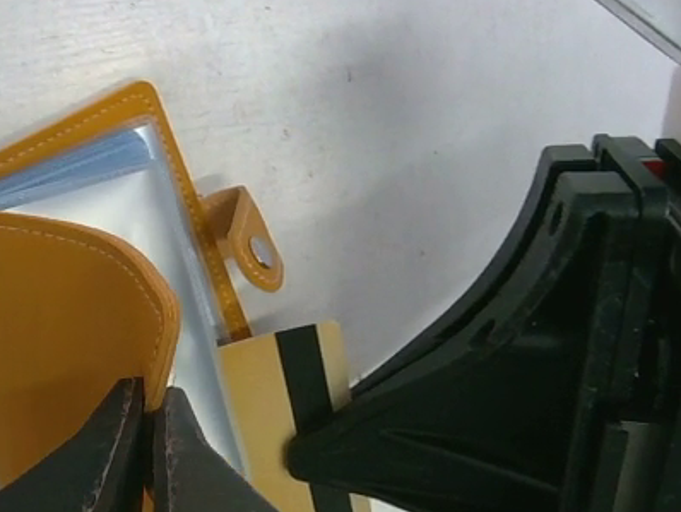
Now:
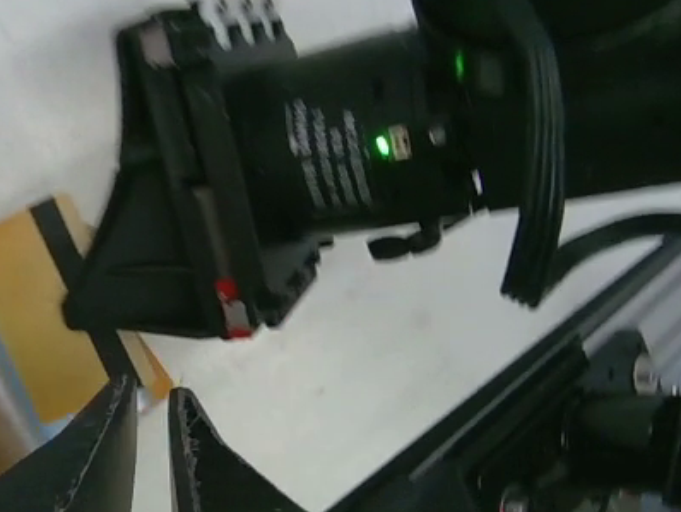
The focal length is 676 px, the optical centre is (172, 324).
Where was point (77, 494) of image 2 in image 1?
on the gripper
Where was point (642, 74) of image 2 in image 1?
moved
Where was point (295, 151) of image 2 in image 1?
out of view
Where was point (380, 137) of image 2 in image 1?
out of view
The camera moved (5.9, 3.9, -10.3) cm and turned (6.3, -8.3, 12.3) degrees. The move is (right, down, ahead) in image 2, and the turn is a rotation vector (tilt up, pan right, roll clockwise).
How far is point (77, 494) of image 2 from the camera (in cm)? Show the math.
Match in image 1: it moves with the camera, so can't triangulate
Estimated depth: about 8.6 cm
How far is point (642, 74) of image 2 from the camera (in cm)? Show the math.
Match in image 1: it moved, so can't triangulate
Estimated depth: about 14.0 cm
